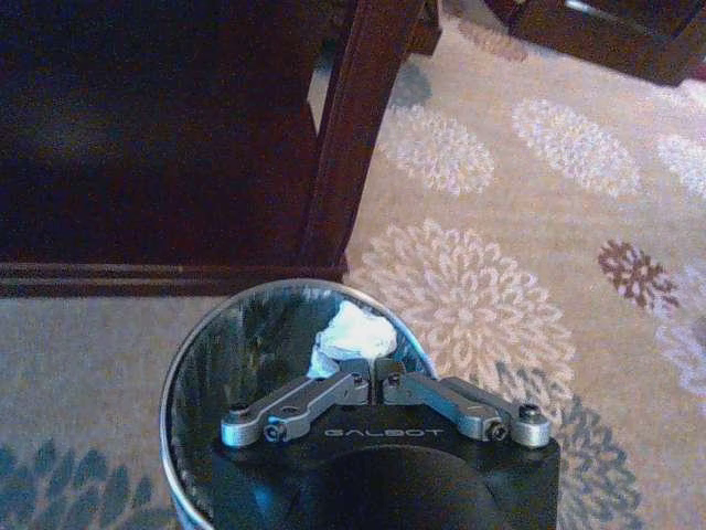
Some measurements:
farther from lens, pixel 473,104 or pixel 59,459 = pixel 473,104
shallower of pixel 430,318 and pixel 492,57 = pixel 430,318
pixel 670,264 camera range (inches) = 42
lens-to-pixel 104,226 distance (inches) = 24
lens-to-pixel 106,189 distance (inches) = 25
distance from pixel 104,226 to pixel 492,57 (inches) = 57
